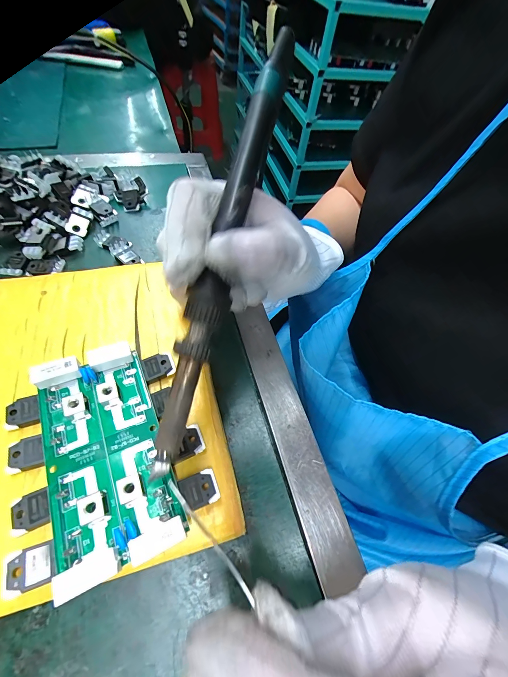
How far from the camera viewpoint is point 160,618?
0.429 feet

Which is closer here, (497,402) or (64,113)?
(497,402)

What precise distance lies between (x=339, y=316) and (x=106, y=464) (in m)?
0.160

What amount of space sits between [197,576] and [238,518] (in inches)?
1.25

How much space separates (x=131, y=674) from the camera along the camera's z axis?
0.120m

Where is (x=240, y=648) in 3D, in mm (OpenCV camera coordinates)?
(-3, 77, 72)

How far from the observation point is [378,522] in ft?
0.935

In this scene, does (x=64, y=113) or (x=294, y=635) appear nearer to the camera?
(x=294, y=635)

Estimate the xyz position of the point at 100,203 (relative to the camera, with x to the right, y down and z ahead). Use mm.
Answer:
(-144, -127, 270)

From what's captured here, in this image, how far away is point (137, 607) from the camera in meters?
0.132

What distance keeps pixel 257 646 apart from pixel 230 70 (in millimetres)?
2866

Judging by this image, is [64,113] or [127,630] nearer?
[127,630]

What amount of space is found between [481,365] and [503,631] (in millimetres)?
108

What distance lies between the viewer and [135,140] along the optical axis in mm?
345

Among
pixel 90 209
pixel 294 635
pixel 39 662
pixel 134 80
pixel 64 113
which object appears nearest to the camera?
pixel 294 635

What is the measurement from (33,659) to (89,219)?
0.938 ft

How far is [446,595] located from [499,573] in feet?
0.177

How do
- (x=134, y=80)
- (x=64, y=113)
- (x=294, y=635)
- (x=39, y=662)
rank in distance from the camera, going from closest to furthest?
1. (x=294, y=635)
2. (x=39, y=662)
3. (x=64, y=113)
4. (x=134, y=80)

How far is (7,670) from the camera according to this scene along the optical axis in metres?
0.118

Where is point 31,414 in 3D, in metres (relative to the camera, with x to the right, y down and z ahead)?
(-0.119, 0.041, 0.155)

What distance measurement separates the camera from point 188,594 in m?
0.136

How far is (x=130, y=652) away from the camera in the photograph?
4.88 inches

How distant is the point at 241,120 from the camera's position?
1243 mm
